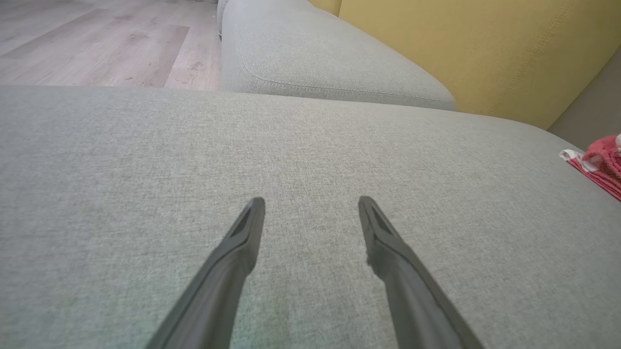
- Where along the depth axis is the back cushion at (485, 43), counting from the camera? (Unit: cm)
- 57.8 cm.
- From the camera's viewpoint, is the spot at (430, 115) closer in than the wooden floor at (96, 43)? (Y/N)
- Y.
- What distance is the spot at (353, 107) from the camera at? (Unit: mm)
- 296 mm.
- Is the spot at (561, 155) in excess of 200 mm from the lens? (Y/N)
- Y.
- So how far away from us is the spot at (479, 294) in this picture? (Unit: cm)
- 12.6 cm.
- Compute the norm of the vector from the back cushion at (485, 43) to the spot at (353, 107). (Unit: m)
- 0.545 m.
